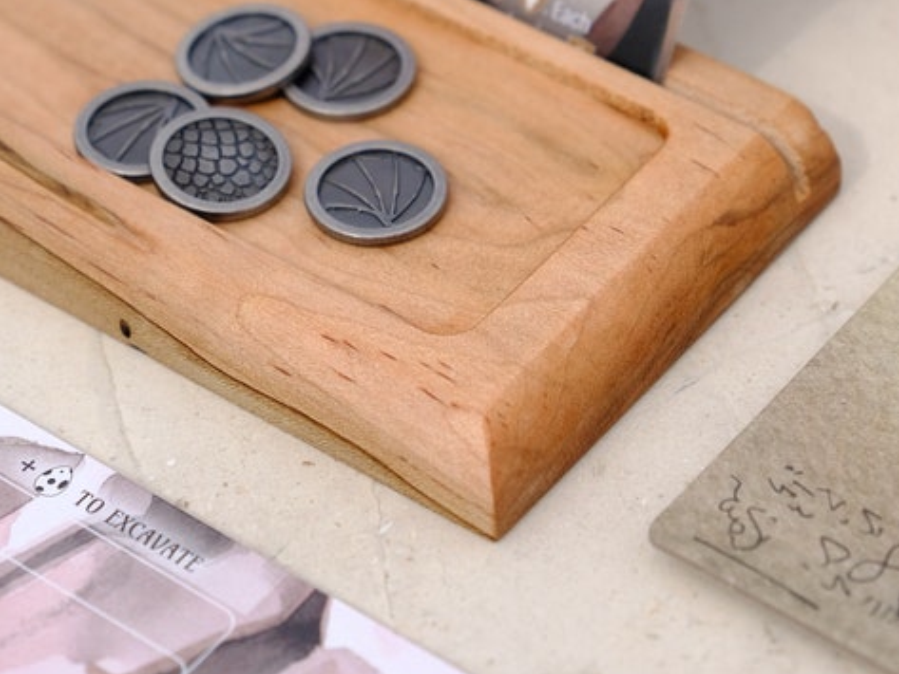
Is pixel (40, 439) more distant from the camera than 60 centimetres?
no

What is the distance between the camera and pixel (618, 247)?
roughly 40.3 centimetres

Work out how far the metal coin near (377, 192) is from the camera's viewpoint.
roughly 41.6 centimetres

